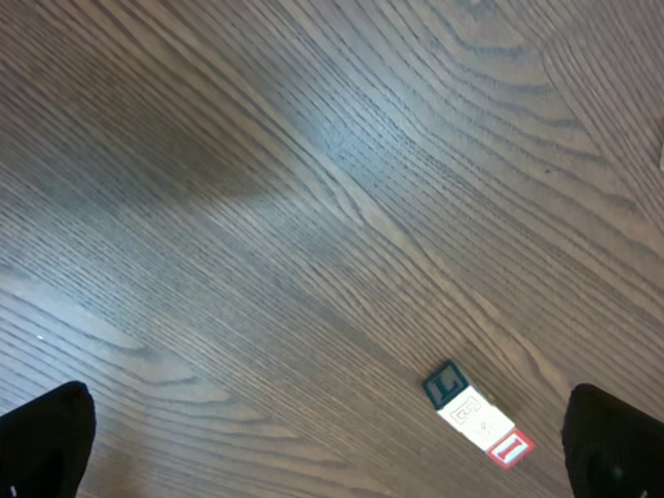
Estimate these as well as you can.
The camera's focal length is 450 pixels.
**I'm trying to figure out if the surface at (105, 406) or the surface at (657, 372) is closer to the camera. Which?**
the surface at (105, 406)

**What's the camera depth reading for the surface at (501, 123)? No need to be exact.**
0.27 m

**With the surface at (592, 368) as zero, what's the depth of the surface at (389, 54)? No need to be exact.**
-0.12 m

